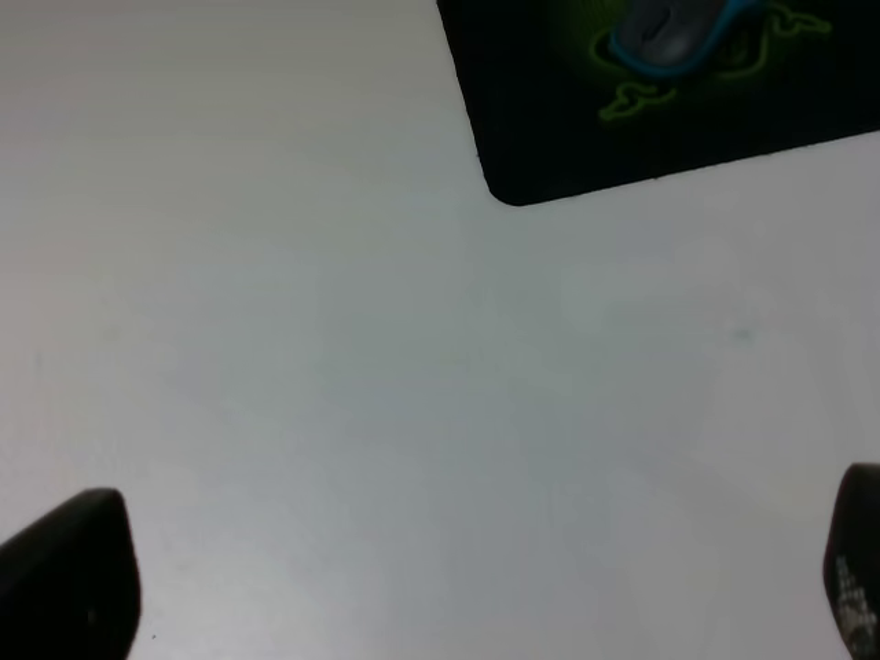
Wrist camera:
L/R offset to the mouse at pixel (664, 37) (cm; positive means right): +12
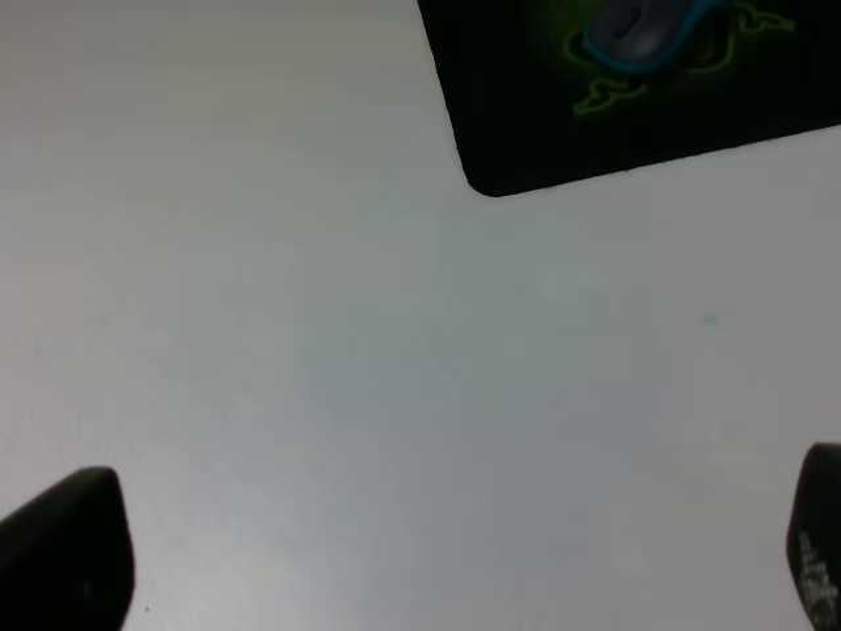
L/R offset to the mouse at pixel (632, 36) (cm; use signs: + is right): +12
